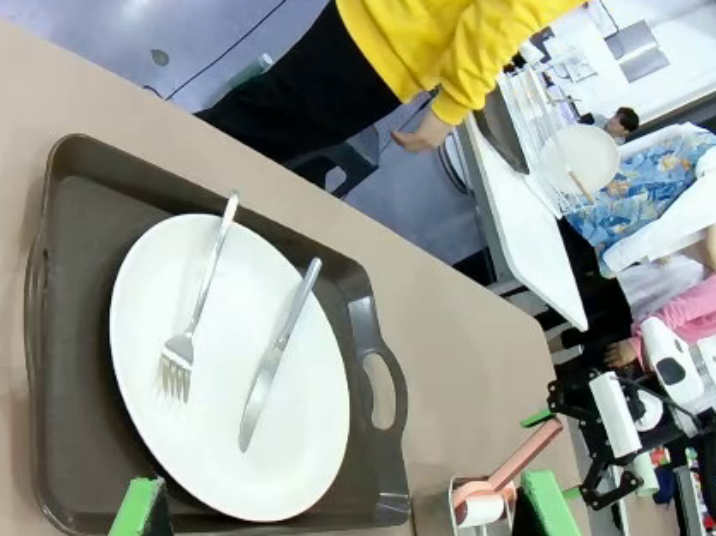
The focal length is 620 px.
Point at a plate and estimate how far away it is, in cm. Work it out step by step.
Pixel: (273, 482)
Edges: (157, 225), (301, 512)
Size in pixels = √((301 - 157)² + (512 - 225)²) = 321 px
Actual size ≈ 25.1 cm
Depth = focal length × actual size / size in pixels = 620 × 25.1 / 321 = 48.5 cm
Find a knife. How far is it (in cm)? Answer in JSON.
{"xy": [269, 365], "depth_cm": 52.3}
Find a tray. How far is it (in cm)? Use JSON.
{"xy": [105, 197], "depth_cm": 45.6}
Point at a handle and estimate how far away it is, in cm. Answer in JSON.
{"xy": [235, 199], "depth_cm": 51.4}
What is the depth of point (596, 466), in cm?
59.8
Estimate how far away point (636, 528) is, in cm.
194.6
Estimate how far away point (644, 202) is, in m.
1.994
